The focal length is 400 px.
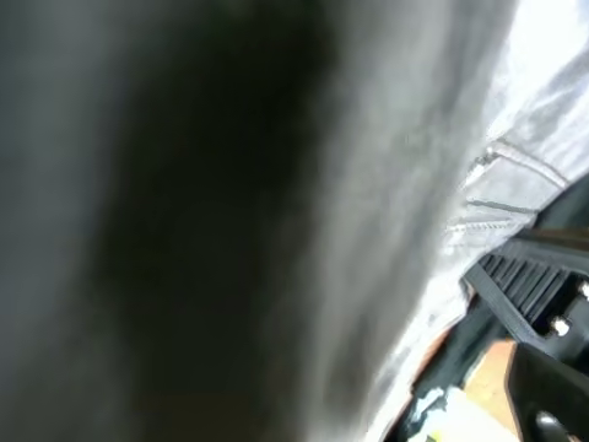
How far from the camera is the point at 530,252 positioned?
178 millimetres

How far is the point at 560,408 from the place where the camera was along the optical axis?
7.2 centimetres

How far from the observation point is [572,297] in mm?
173

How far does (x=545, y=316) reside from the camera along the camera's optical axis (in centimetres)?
17.8

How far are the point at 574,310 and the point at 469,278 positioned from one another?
0.160 ft

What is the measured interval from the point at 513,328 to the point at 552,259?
1.50 inches

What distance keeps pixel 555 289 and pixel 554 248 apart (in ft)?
0.06

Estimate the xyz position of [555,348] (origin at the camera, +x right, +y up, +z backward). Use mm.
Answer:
(124, -61, -178)

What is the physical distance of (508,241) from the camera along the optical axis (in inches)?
7.21

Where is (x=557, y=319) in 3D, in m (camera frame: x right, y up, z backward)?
(0.124, -0.047, -0.176)

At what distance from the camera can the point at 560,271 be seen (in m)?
0.17

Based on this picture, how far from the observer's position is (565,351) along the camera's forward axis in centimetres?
17.7

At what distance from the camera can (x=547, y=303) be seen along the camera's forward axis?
17.7 cm

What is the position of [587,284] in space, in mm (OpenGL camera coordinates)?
(134, -29, -169)

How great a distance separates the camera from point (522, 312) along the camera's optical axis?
18.3cm

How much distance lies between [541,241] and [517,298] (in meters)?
0.03
